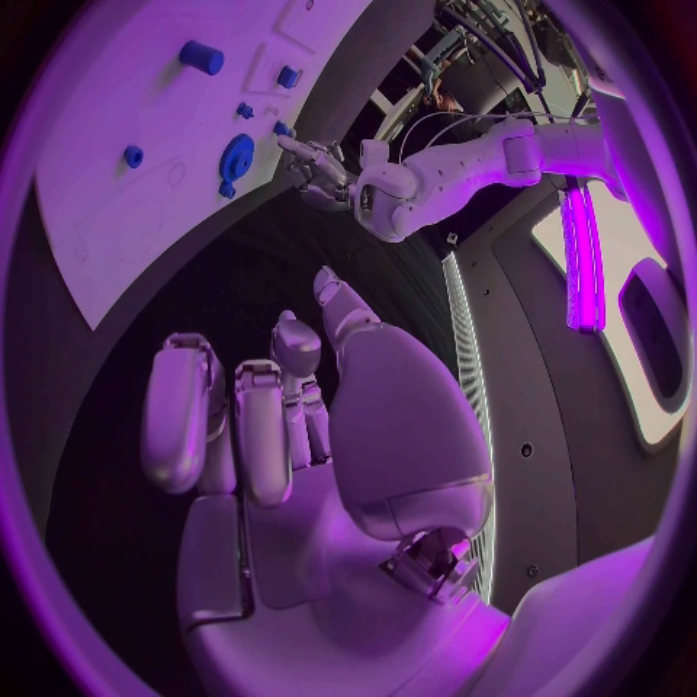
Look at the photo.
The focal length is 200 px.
[request] So which is further, the gear at pixel (235,153) or pixel (446,228)? Reply in plain English.
[reply] Pixel (446,228) is further away.
[request] Report the point-to-point distance between pixel (446,228) and the gear at pixel (235,153). Reply in plain English.
[reply] approx 328.2 centimetres
[request] Where along the depth axis is pixel (192,179), counting from the camera? Reply in plain English.
[reply] Roughly 15.9 centimetres from the viewpoint.
[request] How far is pixel (192,179) away from pixel (517,366)? Reply in plain English.
[reply] Approximately 186.2 centimetres.
[request] How far is it from pixel (439,328) over to pixel (491,254)? Reply in plain English.
[reply] Around 135.5 centimetres, point to point.
[request] Between pixel (511,417) and pixel (497,431), what's the distance? Reply in plain English.
[reply] Roughly 13.5 centimetres in a straight line.
[request] Quick one: depth of pixel (517,366)? Reply in plain English.
[reply] It's about 116.7 centimetres away.
[request] By what amount is pixel (491,254) deeper than pixel (439,328)? Reply in plain English.
[reply] Roughly 34.7 centimetres farther from the camera.
